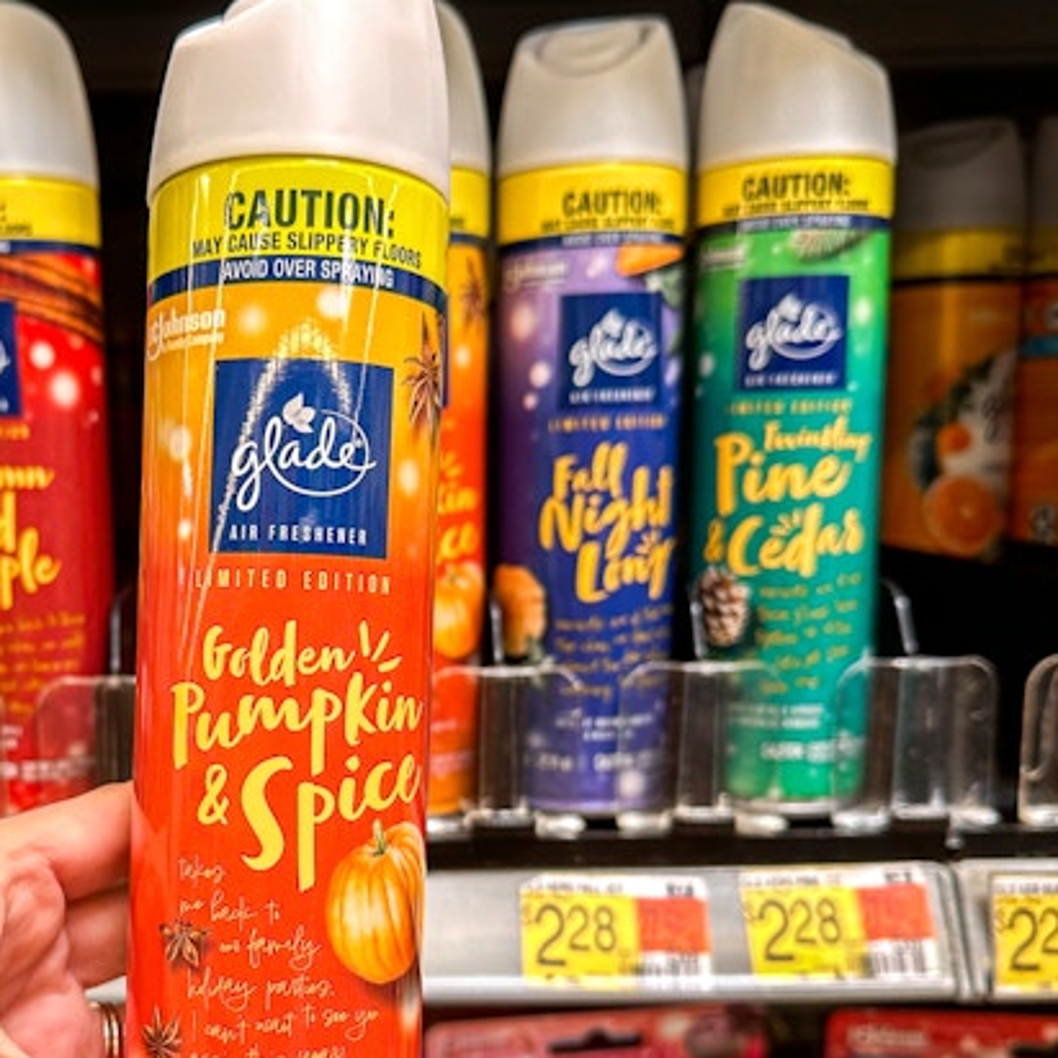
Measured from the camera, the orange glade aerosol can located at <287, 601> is 41cm away.
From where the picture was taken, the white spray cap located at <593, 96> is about 52cm away.
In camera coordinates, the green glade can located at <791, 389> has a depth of 52cm.
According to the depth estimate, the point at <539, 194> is 52cm from the camera.
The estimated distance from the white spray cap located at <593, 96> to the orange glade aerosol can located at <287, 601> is 19cm.
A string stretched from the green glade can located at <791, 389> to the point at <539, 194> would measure 8cm.
